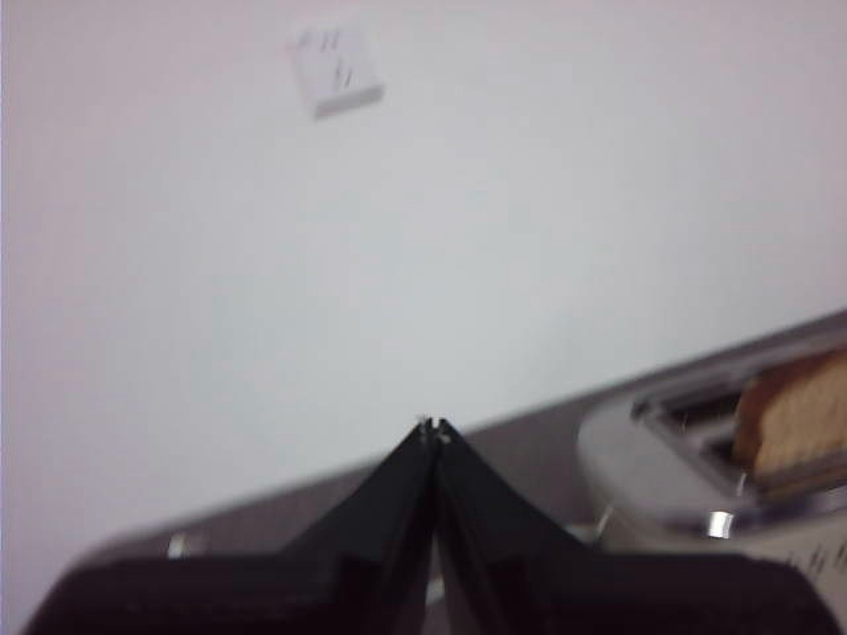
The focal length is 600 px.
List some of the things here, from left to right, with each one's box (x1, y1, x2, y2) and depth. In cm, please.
1. white wall switch: [291, 25, 384, 118], 70.8 cm
2. silver toaster: [577, 331, 847, 632], 33.7 cm
3. bread slice: [733, 351, 847, 476], 29.8 cm

